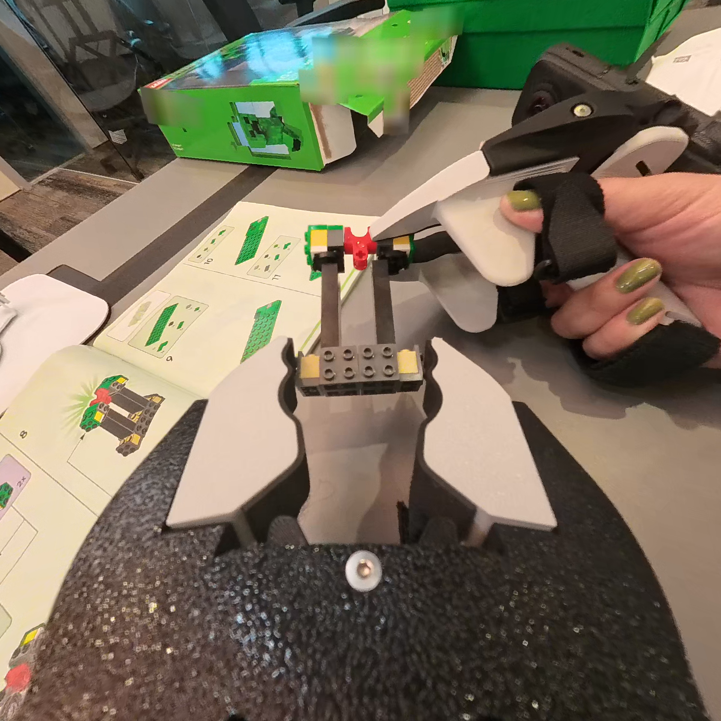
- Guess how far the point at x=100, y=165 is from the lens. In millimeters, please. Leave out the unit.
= 2458
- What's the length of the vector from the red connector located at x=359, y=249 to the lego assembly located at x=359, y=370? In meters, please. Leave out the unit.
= 0.064
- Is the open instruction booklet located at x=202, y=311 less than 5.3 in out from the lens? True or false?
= false
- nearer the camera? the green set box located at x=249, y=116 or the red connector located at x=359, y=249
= red connector
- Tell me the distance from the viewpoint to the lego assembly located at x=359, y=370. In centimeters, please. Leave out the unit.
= 12.3
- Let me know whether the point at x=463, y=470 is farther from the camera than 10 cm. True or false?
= false
